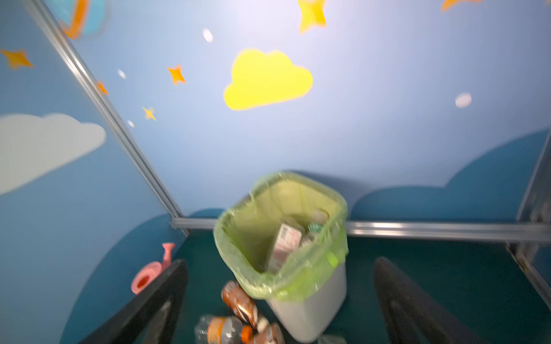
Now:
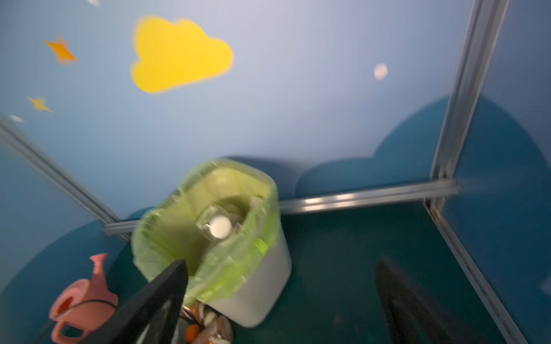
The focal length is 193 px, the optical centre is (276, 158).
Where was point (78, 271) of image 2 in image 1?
[150, 255]
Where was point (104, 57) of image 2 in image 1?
[206, 80]
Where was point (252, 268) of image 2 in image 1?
[323, 278]
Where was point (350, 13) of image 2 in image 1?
[436, 45]
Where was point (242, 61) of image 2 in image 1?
[321, 86]
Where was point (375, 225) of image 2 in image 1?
[443, 262]
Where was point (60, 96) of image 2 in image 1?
[166, 109]
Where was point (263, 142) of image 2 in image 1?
[327, 160]
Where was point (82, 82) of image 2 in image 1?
[185, 99]
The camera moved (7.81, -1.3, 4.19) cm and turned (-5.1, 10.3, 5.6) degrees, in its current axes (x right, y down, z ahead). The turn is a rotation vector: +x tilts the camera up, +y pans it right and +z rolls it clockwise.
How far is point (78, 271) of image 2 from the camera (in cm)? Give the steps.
Same point in image 1: (150, 255)
Lens distortion: small, but non-square pixels can throw off triangulation
Depth by eye ~ 67.0 cm
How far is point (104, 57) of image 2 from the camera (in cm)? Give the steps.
Same point in image 1: (206, 80)
Lens distortion: small, but non-square pixels can throw off triangulation
Depth by eye ~ 42.7 cm
